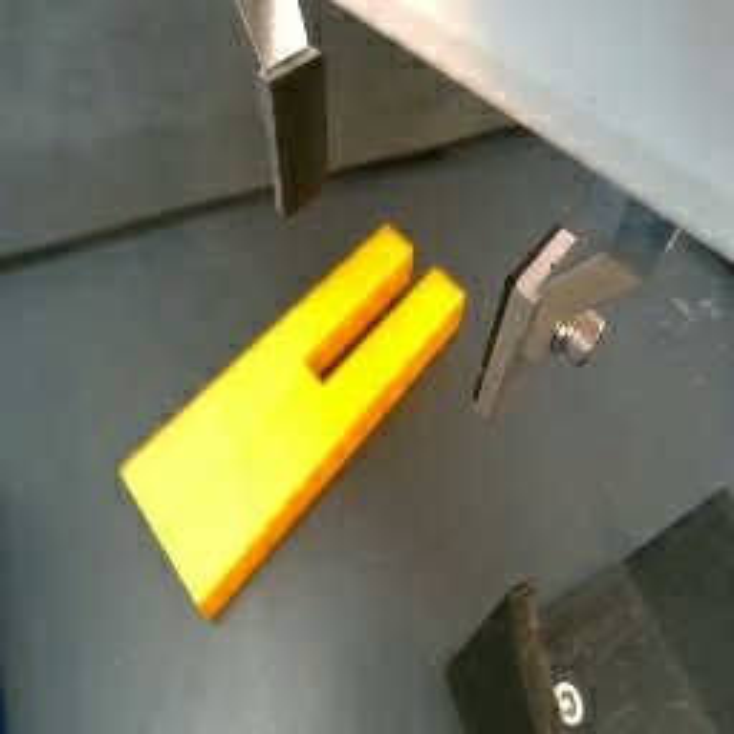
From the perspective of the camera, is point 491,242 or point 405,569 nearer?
point 405,569

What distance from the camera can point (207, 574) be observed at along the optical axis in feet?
0.496

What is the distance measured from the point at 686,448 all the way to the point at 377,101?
215 mm

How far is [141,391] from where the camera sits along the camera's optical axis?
0.207 metres

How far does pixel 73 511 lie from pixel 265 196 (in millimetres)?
163

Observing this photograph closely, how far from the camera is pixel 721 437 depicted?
20.6cm

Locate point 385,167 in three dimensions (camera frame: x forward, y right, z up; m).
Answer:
(0.286, 0.017, 0.097)

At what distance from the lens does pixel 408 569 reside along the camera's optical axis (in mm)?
175

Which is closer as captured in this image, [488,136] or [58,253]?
[58,253]

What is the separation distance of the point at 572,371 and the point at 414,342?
84 millimetres

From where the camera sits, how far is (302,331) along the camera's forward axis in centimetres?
20.0

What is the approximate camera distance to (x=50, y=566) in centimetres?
17.1

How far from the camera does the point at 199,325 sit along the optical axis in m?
0.226

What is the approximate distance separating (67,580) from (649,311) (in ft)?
0.948

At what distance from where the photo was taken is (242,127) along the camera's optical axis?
25.3 centimetres

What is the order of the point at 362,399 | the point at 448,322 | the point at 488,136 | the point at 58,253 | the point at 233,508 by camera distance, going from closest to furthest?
the point at 233,508 < the point at 362,399 < the point at 448,322 < the point at 58,253 < the point at 488,136

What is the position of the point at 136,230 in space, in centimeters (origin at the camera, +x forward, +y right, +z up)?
(25.1, -12.5, 5.9)

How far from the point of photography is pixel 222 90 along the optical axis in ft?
0.812

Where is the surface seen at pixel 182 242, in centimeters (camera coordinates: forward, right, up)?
(25.1, -9.9, 5.4)

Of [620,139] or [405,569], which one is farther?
[405,569]

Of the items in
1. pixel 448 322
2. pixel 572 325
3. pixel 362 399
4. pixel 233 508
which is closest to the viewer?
pixel 572 325

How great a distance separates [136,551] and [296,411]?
0.075 metres

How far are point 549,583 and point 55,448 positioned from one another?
21.0cm
